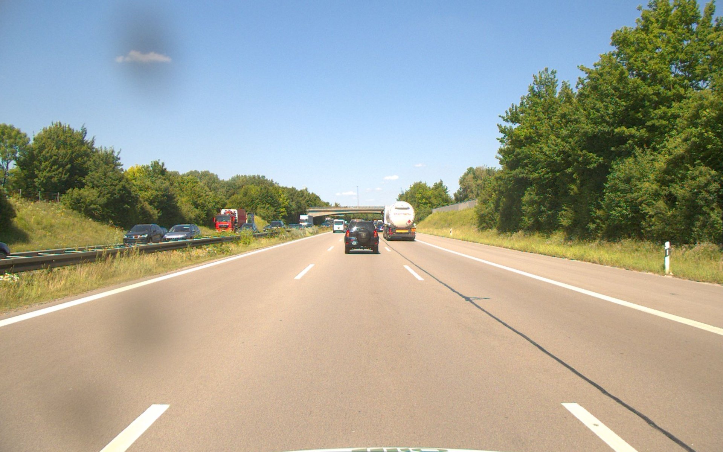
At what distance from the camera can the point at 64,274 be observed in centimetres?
1384

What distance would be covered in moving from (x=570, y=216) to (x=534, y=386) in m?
36.5

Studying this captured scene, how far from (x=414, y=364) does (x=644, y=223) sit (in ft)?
86.8

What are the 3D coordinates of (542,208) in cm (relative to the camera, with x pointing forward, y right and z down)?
(4434, 1279, -100)

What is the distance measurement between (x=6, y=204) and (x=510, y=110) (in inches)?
1685

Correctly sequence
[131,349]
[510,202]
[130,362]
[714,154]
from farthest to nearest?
1. [510,202]
2. [714,154]
3. [131,349]
4. [130,362]

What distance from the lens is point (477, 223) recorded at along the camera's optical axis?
2875 inches

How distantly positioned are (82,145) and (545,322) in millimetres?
80149

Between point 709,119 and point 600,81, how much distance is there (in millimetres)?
9991

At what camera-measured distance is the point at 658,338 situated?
827cm

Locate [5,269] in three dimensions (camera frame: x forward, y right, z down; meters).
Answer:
(12.46, -7.43, 0.93)

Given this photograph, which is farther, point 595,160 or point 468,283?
point 595,160

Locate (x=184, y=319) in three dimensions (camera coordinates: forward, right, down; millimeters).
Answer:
(9532, -2868, 1461)

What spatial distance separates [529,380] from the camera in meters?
6.01

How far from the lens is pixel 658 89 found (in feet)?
99.8

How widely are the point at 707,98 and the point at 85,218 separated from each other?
6553 centimetres

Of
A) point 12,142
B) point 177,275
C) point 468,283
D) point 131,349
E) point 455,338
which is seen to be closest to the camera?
point 131,349

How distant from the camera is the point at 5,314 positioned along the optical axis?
33.1 feet

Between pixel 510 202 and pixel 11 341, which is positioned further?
pixel 510 202

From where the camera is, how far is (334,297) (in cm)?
1260

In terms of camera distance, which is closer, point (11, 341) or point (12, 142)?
point (11, 341)

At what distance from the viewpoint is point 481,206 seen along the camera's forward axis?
67.2m

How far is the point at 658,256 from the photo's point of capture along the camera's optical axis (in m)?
23.1
